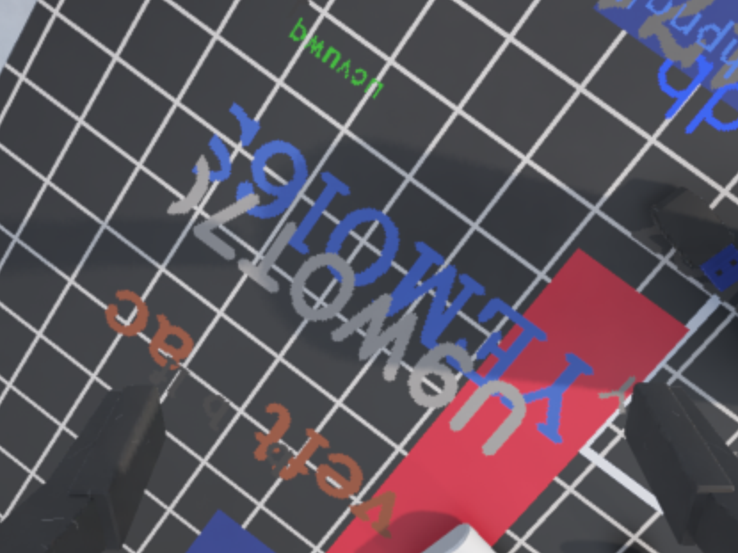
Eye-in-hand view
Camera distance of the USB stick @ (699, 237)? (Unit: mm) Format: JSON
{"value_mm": 202}

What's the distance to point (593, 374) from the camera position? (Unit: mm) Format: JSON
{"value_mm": 229}

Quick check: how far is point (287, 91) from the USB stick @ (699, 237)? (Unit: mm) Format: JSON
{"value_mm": 147}

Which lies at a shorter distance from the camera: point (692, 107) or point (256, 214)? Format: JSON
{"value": "point (692, 107)"}

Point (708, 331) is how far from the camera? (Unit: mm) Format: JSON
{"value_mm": 218}

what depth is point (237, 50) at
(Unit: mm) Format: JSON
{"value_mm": 226}

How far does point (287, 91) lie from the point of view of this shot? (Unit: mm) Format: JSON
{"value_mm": 226}

